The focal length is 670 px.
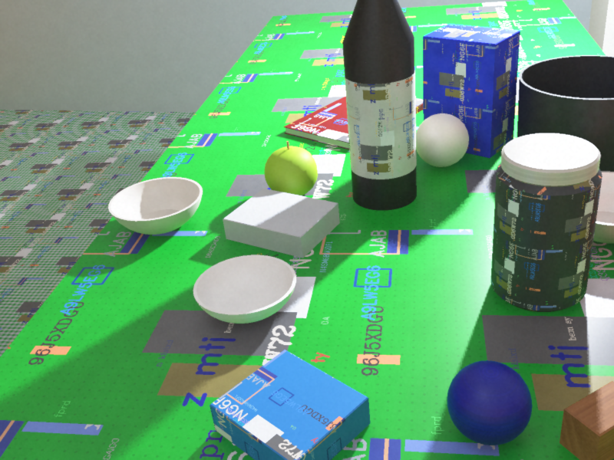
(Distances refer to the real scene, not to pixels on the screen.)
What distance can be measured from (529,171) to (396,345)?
0.588ft

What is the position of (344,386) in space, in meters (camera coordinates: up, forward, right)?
(-0.115, 0.494, 0.028)

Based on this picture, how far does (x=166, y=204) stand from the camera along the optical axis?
2.696 feet

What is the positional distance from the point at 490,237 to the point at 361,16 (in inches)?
10.36

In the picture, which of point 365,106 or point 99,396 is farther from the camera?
point 365,106

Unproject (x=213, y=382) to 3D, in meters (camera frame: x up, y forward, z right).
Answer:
(-0.125, 0.551, -0.076)

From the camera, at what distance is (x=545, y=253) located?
0.552 m

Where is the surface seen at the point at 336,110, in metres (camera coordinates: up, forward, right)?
(0.186, 1.041, 0.046)

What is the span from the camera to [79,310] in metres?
0.658

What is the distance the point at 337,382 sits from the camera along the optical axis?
0.498 meters

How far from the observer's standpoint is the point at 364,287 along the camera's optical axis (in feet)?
2.118

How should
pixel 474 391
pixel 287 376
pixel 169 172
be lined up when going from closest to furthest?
1. pixel 474 391
2. pixel 287 376
3. pixel 169 172

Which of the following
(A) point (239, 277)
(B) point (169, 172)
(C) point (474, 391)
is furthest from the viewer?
(B) point (169, 172)

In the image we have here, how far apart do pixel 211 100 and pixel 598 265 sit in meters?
0.741

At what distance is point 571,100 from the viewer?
0.764 metres

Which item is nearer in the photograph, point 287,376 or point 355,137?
point 287,376

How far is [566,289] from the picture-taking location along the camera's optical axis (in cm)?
57.1

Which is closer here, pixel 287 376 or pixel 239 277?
pixel 287 376

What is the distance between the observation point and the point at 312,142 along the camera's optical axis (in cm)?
96.8

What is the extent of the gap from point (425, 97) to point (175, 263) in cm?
40.3

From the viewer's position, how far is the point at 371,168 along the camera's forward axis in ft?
2.461

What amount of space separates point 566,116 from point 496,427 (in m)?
0.461

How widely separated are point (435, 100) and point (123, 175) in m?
2.190
